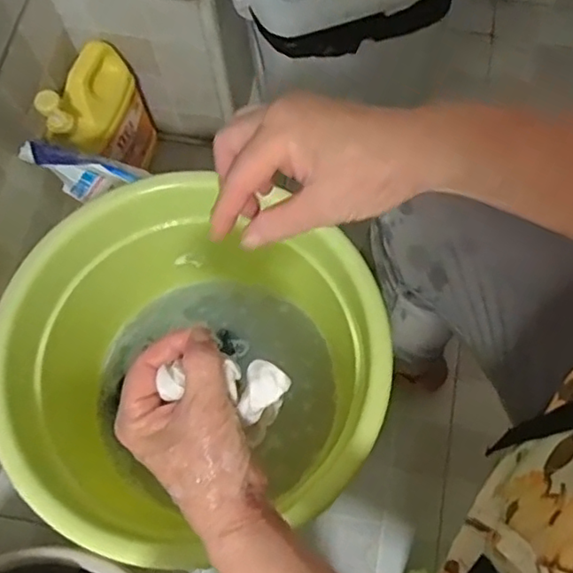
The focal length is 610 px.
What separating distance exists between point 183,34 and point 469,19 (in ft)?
1.76

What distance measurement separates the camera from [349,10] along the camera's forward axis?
2.214ft

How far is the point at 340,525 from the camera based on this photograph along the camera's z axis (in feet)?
2.51

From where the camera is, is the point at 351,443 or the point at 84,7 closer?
the point at 351,443

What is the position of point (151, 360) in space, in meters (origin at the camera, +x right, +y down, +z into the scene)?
(-0.081, 0.045, 0.370)

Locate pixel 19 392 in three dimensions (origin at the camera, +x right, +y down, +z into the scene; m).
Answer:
(-0.235, 0.094, 0.544)

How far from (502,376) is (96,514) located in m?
0.37

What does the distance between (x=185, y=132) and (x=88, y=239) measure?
442mm

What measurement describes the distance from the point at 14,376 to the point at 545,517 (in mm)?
445

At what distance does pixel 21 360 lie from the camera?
0.56m

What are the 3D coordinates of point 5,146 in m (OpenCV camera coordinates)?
(-0.328, -0.163, 0.733)

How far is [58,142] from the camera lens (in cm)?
79.1

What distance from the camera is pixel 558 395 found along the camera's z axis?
447 mm

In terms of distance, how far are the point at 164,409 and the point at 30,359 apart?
0.857ft

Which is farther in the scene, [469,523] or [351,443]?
[351,443]

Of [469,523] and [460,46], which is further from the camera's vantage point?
[460,46]

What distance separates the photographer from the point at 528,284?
455mm

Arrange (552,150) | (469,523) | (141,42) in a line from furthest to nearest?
(141,42)
(469,523)
(552,150)

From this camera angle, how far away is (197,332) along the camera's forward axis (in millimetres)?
369

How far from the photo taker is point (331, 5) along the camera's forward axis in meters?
0.67

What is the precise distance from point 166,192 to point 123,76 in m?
0.32

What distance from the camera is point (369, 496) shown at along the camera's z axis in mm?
764

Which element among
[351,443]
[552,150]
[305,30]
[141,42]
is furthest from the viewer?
[141,42]
